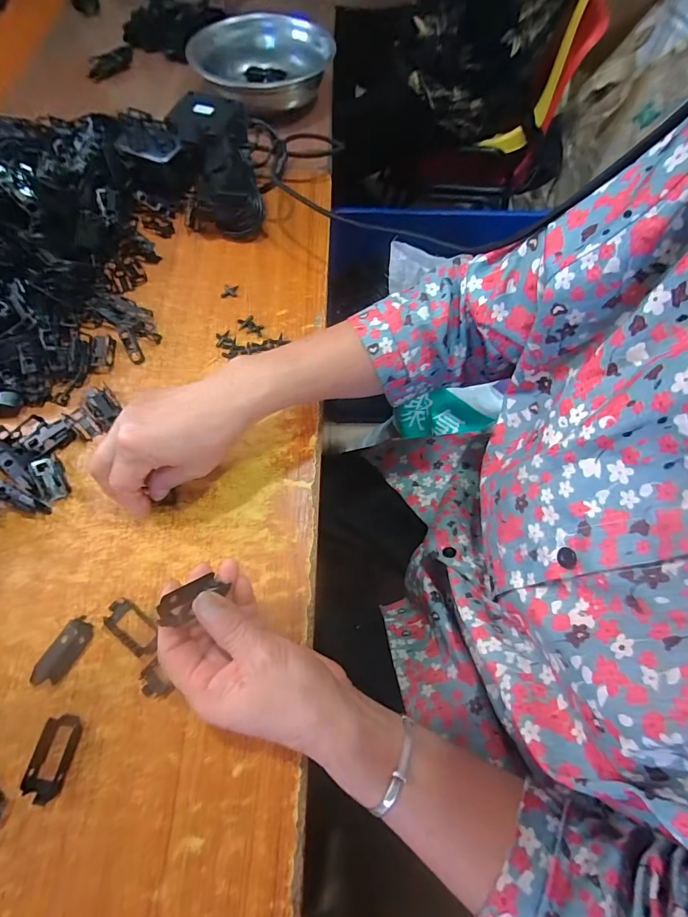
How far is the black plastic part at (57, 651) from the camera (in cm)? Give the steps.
Edges: (85, 617), (32, 685)
Physical span ≈ 6.5 cm
Span in the image = √((85 - 32)² + (685 - 617)²) = 86 px
Focal length ≈ 410 px
Depth = focal length · physical span / span in the image = 410 · 6.5 / 86 = 31.0 cm
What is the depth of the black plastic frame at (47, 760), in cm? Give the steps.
Edges: (70, 714), (33, 804)
Physical span ≈ 6.8 cm
Span in the image = √((70 - 33)² + (804 - 714)²) = 97 px
Depth = focal length · physical span / span in the image = 410 · 6.8 / 97 = 28.7 cm
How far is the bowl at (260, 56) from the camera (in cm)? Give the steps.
Edges: (185, 55), (334, 55)
Physical span ≈ 22.3 cm
Span in the image = 334 - 185 = 149 px
Depth = focal length · physical span / span in the image = 410 · 22.3 / 149 = 61.4 cm
